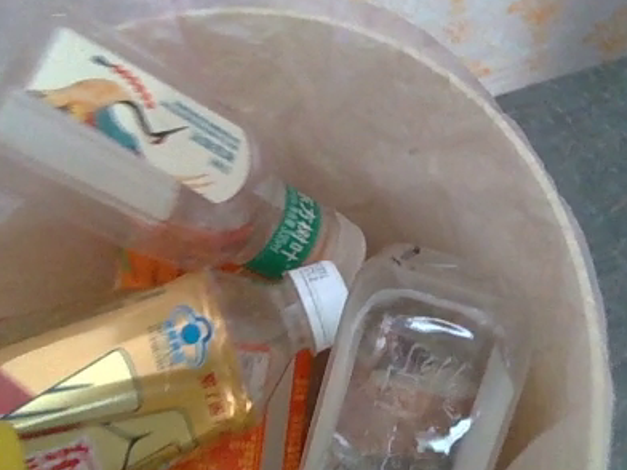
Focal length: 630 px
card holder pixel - not in this picture
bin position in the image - column 562, row 320
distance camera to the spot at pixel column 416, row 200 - 27.3 centimeters
